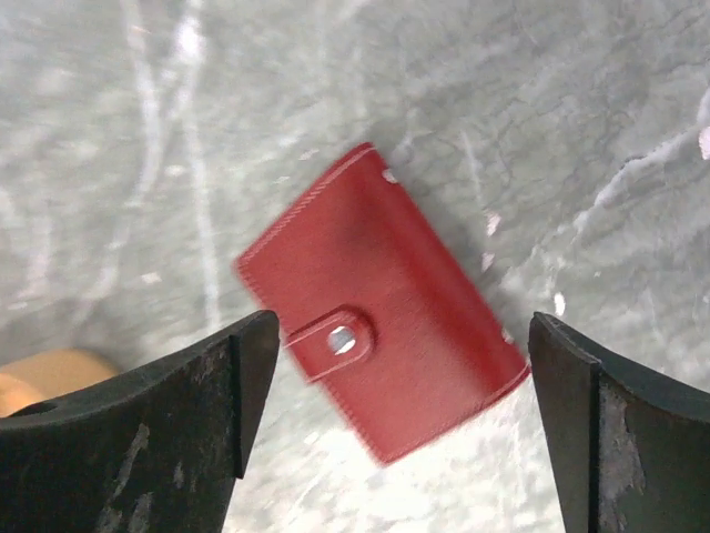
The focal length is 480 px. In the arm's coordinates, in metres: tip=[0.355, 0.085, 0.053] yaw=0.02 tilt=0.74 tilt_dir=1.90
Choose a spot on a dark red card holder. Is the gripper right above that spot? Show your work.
Dark red card holder: pixel (386, 334)
Going straight down, the gripper lands at: (425, 303)
Error right in the image ~ -0.015 m
Error up in the image ~ -0.013 m
Image right, in the arm's axes = (cos(yaw), sin(yaw)) = (cos(0.02), sin(0.02)) = (1.000, 0.020)
Image up, in the arm's axes = (-sin(yaw), cos(yaw)) = (-0.020, 1.000)
Move = error right * image right + error up * image up = -0.015 * (1.000, 0.020) + (-0.013) * (-0.020, 1.000) = (-0.015, -0.013) m
New position = tip + move = (0.355, 0.085) + (-0.015, -0.013) = (0.340, 0.072) m
Length of the move = sqrt((-0.015)**2 + (-0.013)**2) = 0.01985 m
Lined up (within 0.02 m)? 0.01985 < 0.02, so yes
